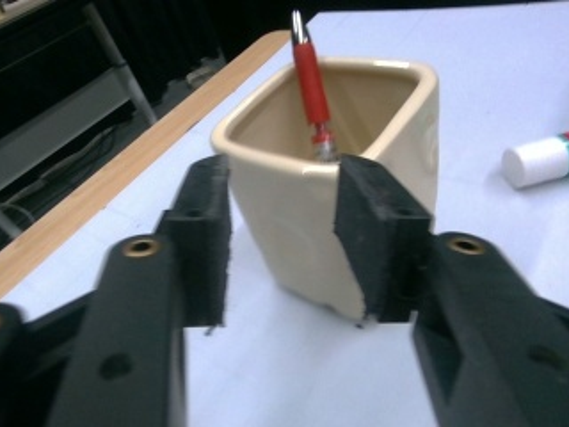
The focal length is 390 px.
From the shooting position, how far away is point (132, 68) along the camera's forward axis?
6.411ft

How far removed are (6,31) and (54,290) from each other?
86.7 centimetres

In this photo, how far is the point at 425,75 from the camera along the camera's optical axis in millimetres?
162

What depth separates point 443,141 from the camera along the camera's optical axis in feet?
0.98

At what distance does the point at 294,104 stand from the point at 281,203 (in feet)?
0.24

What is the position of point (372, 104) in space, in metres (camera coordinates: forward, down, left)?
(0.195, -0.055, -0.044)

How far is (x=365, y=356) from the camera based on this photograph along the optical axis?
0.20m

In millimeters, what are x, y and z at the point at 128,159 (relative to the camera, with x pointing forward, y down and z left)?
(432, -62, 178)

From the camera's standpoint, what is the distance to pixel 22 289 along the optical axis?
29.2 centimetres

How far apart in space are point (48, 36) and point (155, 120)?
0.52m

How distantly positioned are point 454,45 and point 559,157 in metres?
0.21

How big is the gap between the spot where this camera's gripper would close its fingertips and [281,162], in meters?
0.04

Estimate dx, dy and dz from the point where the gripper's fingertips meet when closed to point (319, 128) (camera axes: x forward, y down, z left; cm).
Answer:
(7.7, -3.6, -1.7)

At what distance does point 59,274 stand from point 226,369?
6.83 inches

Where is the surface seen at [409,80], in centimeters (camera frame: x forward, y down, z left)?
(17.3, -5.8, -5.5)

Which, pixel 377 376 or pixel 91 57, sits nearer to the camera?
pixel 377 376

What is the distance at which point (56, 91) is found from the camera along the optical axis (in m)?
1.49

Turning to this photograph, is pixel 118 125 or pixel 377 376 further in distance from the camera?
pixel 118 125

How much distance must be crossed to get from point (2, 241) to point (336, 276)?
1719 millimetres

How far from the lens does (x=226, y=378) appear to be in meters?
0.20

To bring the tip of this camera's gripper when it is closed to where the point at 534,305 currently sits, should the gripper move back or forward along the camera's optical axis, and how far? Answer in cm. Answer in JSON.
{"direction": "back", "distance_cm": 4.1}

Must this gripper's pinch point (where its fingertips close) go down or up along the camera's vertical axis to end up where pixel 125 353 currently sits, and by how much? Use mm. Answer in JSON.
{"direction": "down", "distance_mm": 24}

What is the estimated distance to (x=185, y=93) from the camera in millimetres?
2128

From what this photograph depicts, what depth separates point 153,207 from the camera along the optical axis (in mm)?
327

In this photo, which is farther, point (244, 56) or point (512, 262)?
point (244, 56)

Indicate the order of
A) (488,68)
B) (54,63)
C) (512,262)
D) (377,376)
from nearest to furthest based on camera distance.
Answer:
(377,376) → (512,262) → (488,68) → (54,63)

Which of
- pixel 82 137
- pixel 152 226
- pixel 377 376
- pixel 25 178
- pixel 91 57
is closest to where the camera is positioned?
pixel 377 376
